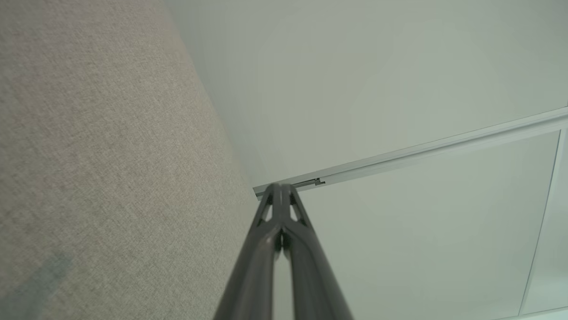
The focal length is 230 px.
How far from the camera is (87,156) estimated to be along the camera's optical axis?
6.22 inches

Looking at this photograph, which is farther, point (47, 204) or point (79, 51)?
point (79, 51)

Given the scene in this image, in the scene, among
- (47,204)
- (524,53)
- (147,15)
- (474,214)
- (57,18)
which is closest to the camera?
(47,204)

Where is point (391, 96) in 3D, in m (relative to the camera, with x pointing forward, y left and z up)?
(0.687, -0.319, 0.188)

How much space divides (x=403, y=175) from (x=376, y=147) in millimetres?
156

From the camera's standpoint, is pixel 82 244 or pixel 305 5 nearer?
pixel 82 244

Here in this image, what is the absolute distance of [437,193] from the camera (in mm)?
825

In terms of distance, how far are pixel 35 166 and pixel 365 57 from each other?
0.694 m

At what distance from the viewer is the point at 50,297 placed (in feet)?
0.376

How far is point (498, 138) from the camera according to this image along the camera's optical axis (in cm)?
72.9

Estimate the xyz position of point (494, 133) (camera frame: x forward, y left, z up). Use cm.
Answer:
(72.6, -68.1, 8.8)

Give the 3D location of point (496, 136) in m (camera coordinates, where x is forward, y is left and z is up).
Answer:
(0.730, -0.696, 0.076)

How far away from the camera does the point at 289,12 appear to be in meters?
0.604

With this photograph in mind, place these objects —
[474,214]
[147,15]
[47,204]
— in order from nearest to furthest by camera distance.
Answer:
[47,204] → [147,15] → [474,214]

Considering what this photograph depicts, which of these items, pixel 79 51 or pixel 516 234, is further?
pixel 516 234

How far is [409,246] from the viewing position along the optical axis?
928mm

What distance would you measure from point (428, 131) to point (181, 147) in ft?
2.443

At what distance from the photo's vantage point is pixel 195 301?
0.213 m

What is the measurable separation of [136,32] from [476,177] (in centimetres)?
102.0

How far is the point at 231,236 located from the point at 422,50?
68.2cm

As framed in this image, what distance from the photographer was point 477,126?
0.720 metres

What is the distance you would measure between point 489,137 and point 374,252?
58.4 centimetres

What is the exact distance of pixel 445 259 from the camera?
0.944 meters
